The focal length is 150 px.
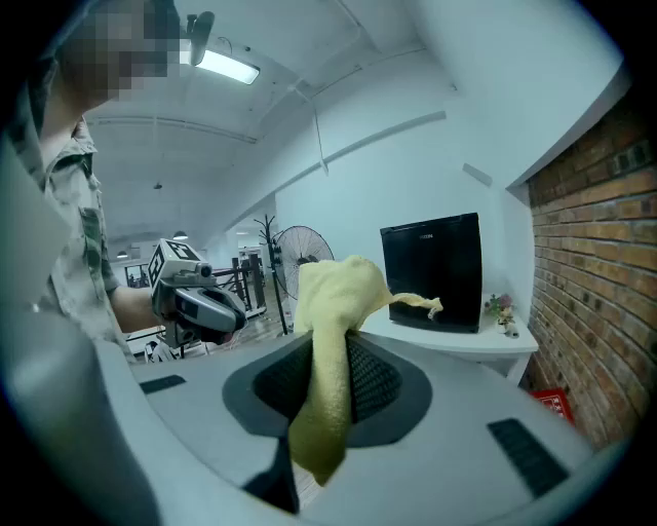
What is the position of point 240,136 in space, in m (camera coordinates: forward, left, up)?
(2.160, 1.643, 2.241)

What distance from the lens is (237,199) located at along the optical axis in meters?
2.986

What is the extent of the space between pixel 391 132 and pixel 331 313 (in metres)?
1.635

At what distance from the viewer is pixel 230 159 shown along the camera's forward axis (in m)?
2.868

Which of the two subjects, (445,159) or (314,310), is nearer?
(314,310)

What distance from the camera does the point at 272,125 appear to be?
204.6 centimetres

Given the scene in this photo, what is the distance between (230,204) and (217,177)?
1.032 meters

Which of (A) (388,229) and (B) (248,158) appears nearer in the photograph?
(A) (388,229)

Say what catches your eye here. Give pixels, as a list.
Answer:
- tube light (227, 67)

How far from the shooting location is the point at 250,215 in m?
3.071

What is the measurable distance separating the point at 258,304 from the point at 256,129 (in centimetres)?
341.9

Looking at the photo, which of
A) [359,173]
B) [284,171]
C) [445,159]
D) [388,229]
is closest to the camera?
[388,229]

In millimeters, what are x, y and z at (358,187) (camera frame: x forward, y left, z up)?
(1394, -267, 681)

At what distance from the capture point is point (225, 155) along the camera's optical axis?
104.72 inches

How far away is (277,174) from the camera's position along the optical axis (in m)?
2.056

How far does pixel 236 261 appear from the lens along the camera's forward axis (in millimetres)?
3556

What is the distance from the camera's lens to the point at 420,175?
105.3cm

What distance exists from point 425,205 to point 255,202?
2589 mm
